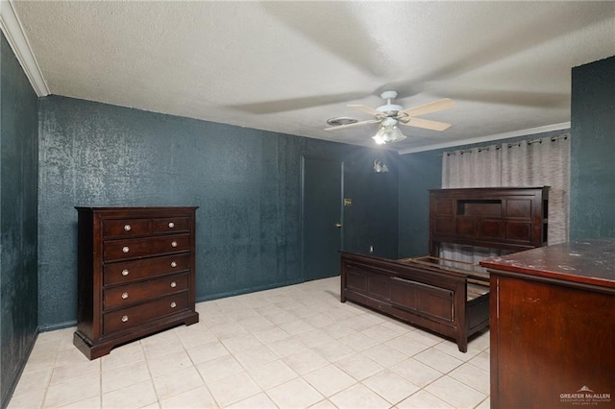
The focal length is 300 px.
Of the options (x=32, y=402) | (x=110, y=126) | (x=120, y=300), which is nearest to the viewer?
(x=32, y=402)

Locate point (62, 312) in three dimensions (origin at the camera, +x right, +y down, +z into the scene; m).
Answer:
(-2.48, 1.10, 3.04)

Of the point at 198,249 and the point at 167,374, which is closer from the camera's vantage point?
the point at 167,374

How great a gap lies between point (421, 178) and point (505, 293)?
500 cm

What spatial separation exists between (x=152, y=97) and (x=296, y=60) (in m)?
1.70

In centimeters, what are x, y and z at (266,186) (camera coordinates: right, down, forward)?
(-60, -26, 443)

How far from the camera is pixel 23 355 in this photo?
2.34 metres

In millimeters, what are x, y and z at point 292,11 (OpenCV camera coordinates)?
(-82, -1065, 1648)

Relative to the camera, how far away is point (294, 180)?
15.5ft

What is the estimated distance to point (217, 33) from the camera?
1873 mm

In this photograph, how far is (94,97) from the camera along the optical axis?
120 inches

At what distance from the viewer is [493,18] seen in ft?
5.57

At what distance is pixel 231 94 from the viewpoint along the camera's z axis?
2924 mm

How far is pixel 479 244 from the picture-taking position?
14.7 feet

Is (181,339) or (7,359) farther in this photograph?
(181,339)

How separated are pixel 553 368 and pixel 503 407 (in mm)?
261

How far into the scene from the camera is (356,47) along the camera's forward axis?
6.61ft

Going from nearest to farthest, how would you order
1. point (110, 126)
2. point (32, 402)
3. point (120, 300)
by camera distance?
point (32, 402), point (120, 300), point (110, 126)

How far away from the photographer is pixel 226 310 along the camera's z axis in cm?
357

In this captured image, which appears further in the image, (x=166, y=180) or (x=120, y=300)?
(x=166, y=180)

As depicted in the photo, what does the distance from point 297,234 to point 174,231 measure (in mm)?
2084

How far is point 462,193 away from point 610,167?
2532 mm

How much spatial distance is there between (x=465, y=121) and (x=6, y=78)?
4.44 metres
